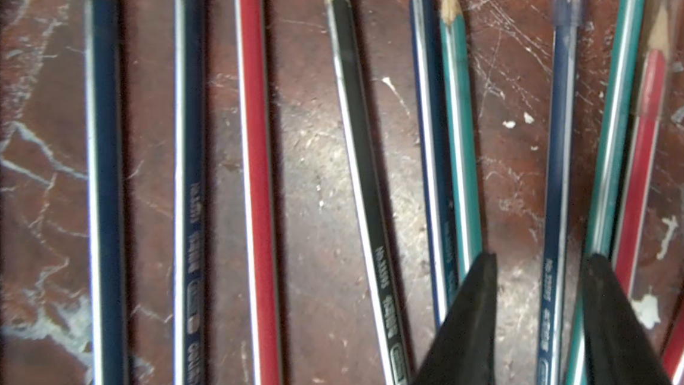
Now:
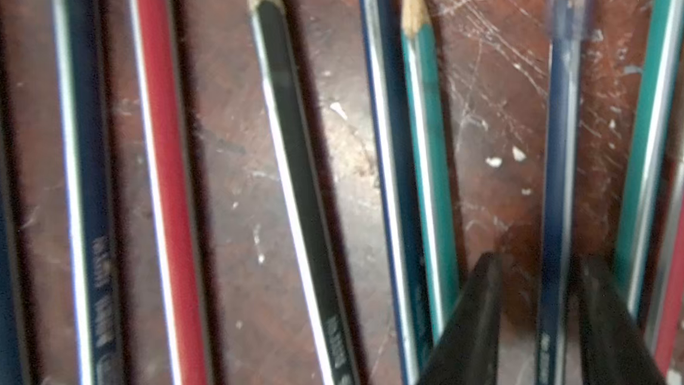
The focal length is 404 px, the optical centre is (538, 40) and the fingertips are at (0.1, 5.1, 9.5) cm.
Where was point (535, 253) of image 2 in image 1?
[540, 197]
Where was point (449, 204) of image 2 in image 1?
[474, 158]
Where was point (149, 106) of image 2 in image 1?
[244, 78]
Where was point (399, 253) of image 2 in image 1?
[434, 198]
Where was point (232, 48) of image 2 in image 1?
[306, 34]
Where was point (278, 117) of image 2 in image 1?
[344, 86]
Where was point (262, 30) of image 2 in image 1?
[335, 18]
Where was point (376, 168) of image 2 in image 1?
[417, 129]
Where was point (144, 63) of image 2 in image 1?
[241, 44]
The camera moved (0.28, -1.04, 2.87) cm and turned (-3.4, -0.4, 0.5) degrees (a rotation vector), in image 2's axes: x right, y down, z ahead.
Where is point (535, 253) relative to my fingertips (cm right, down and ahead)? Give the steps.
Match in image 1: (540, 197)
Lens distortion: small
Corrected for the turn = (540, 197) rotated by (3.4, 0.4, -0.5) degrees = (544, 170)
Shift in y = 170 - 253 = -83 px
Pixels from centre = 170 - 40 = 130 px
Depth = (focal length * move down - pixels from centre * move ahead) / shift = (404 * (-1.04) - 130 * 2.87) / (-83) = (-420.16 - 373.1) / (-83) = -793.26 / (-83) = 9.6 cm
Right of the camera: about -0.1 cm
Down from the camera: about 4.7 cm
Offset = (right, down, depth) - fingertips = (-0.1, 4.7, 9.6) - (0.1, 5.1, 9.5) = (-0.2, -0.4, 0.1) cm
Between the fingers? yes
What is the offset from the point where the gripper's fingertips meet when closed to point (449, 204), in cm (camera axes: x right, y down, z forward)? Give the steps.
Match in image 1: (474, 158)
Lens distortion: small
Corrected for the turn = (474, 158) rotated by (3.4, 0.4, -0.5) degrees = (479, 133)
Shift in y = 133 - 204 = -71 px
Pixels from centre = 133 - 40 = 93 px
Depth = (focal length * move down - pixels from centre * move ahead) / shift = (404 * (-1.04) - 93 * 2.87) / (-71) = (-420.16 - 266.91) / (-71) = -687.07 / (-71) = 9.7 cm
Right of the camera: about -2.1 cm
Down from the camera: about 3.7 cm
Offset = (right, down, depth) - fingertips = (-2.1, 3.7, 9.7) - (0.1, 5.1, 9.5) = (-2.2, -1.4, 0.2) cm
Between the fingers? maybe
